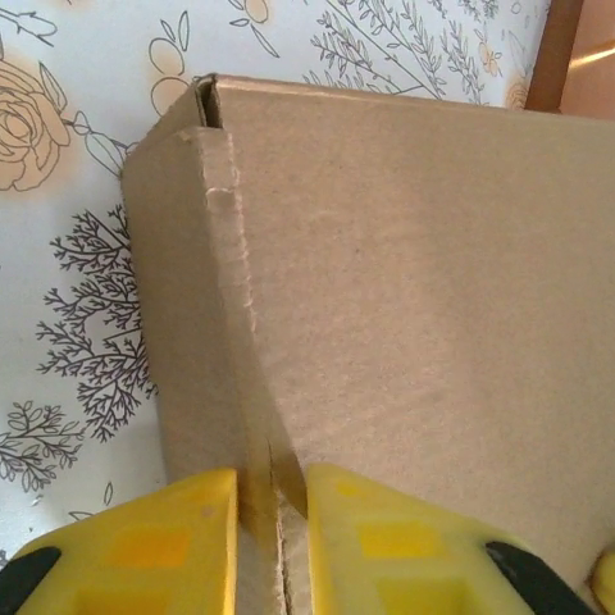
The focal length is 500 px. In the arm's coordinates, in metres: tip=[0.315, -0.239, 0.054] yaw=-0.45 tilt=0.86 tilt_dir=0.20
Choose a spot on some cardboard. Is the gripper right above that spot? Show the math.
Cardboard: pixel (405, 291)
Going straight down, the gripper lands at: (272, 490)
Offset right in the picture ≈ 0.036 m
Offset up in the picture ≈ 0.038 m
Picture right, in the arm's axes = (cos(yaw), sin(yaw)) = (cos(-0.45), sin(-0.45)) = (0.900, -0.435)
Picture up, in the arm's axes = (-sin(yaw), cos(yaw)) = (0.435, 0.900)
Move = offset right × picture right + offset up × picture up = 0.036 × (0.900, -0.435) + 0.038 × (0.435, 0.900) = (0.049, 0.019) m
Goal = tip + move = (0.315, -0.239) + (0.049, 0.019) = (0.364, -0.220) m
Distance to move = √(0.049² + 0.019²) = 0.053 m
Lined up (within 0.02 m)? 0.053 ≥ 0.02, so no
